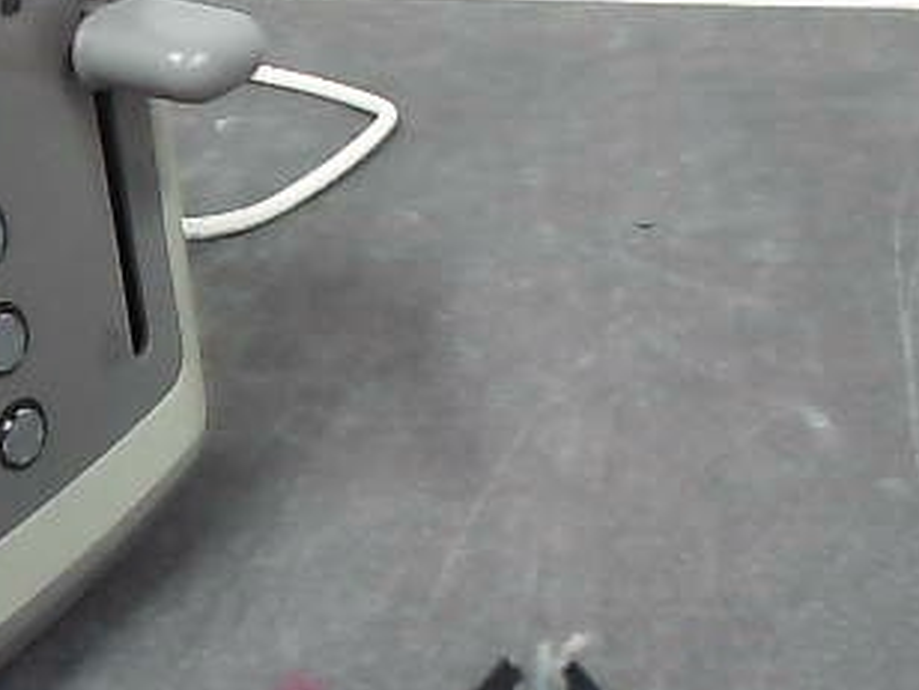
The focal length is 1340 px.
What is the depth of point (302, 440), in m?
0.366
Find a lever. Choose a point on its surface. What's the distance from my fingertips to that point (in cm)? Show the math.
Where the fingertips would meet: pixel (559, 685), depth ≈ 13.4 cm
Lever: pixel (150, 43), depth ≈ 24.2 cm
Forward = object depth − fingertip depth = 24.2 − 13.4 = 10.8 cm
Right of the fingertips ≈ -7.3 cm
Down from the fingertips ≈ -9.5 cm
Total distance = √(forward² + right² + down²) = √(10.8² + (-7.3)² + (-9.5)²) = 16.1 cm
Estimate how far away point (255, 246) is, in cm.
46.5
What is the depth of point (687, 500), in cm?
34.9
